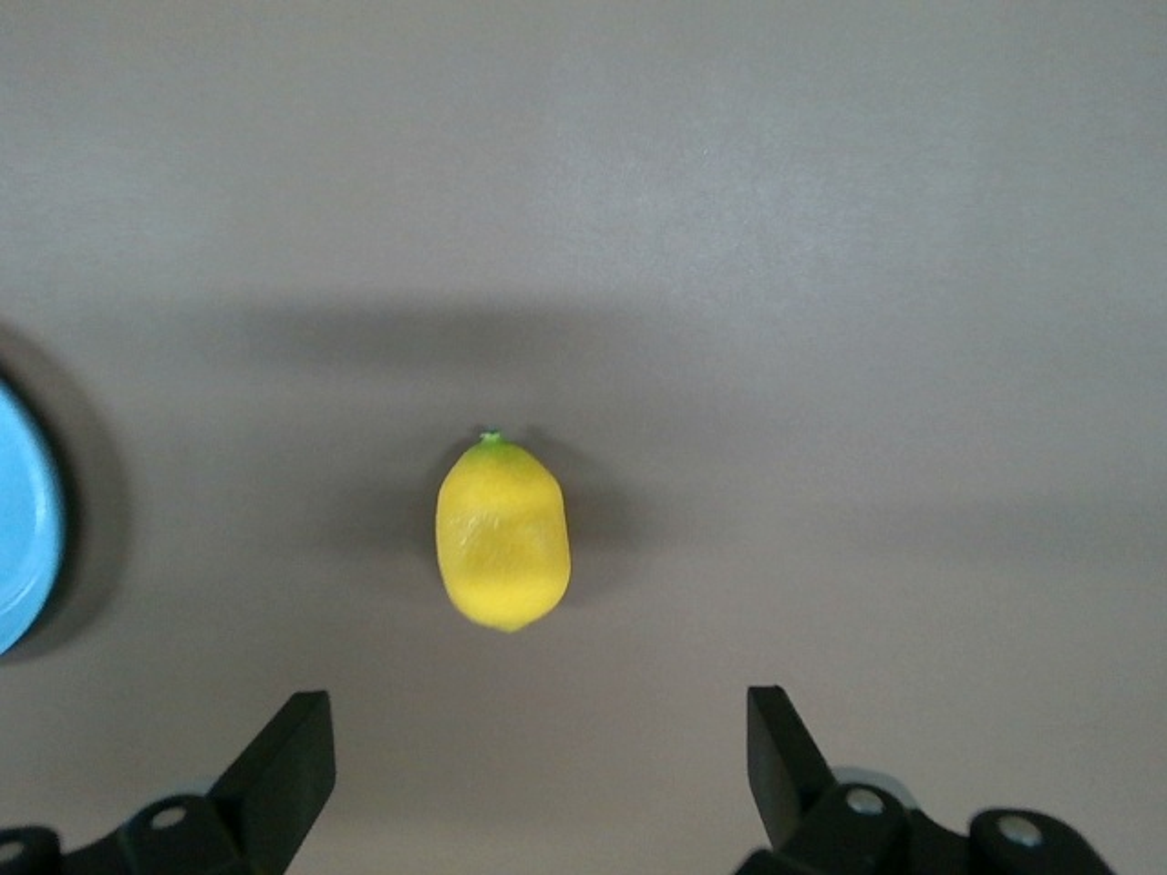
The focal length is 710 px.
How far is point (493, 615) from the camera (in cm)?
31.5
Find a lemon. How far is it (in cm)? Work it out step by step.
Location: (502, 536)
Edge pixels: (490, 433), (512, 632)
Span in the image = sqrt((512 - 490)**2 + (632 - 433)**2) = 200 px
Real span ~ 9.2 cm
Depth = focal length * real span / span in the image = 710 * 9.2 / 200 = 32.7 cm
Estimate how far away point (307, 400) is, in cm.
34.5
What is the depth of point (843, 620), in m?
0.366
